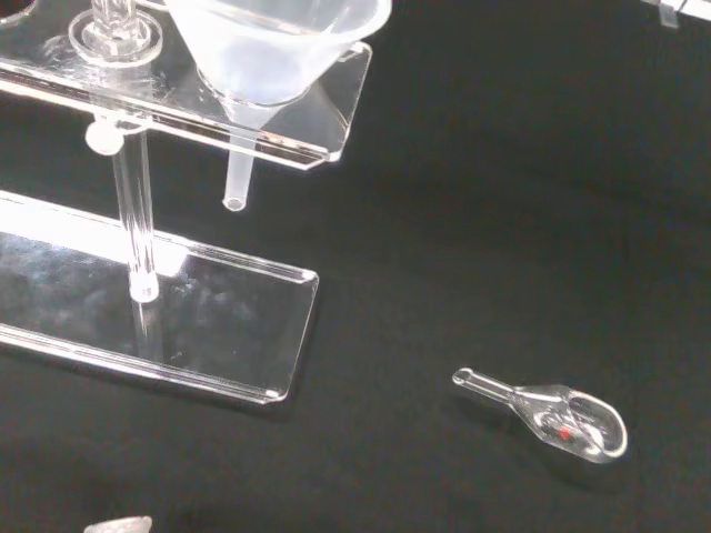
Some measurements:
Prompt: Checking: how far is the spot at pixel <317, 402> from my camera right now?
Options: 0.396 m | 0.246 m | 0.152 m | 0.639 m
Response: 0.396 m

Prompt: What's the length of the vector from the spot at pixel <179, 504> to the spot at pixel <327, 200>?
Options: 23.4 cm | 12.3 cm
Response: 23.4 cm

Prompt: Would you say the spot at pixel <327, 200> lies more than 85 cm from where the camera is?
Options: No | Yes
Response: No

